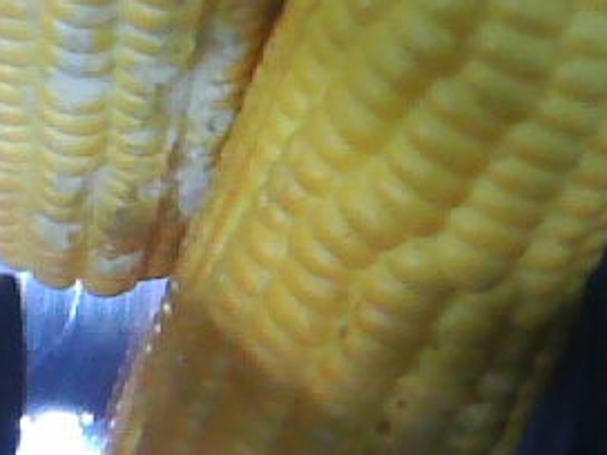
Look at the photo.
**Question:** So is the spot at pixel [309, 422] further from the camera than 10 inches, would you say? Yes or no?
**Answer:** no

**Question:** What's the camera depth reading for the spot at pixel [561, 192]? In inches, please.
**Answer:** 3.8 inches

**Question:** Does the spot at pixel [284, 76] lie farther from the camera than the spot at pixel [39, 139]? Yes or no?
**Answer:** no

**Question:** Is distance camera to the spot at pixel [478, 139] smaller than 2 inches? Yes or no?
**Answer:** no

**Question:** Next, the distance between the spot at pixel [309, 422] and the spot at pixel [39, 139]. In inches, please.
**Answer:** 2.1 inches

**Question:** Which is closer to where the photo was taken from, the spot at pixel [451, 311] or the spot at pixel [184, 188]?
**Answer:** the spot at pixel [451, 311]

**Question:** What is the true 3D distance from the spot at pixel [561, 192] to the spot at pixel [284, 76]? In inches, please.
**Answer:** 1.1 inches

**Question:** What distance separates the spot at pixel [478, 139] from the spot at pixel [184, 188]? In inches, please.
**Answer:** 2.3 inches

